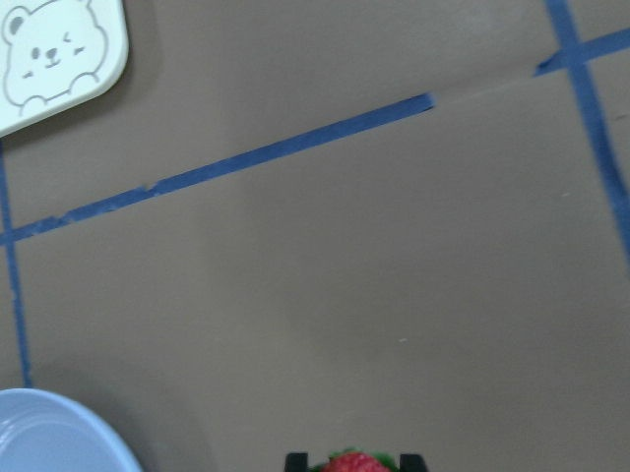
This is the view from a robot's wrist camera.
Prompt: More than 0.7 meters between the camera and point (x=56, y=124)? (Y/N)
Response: N

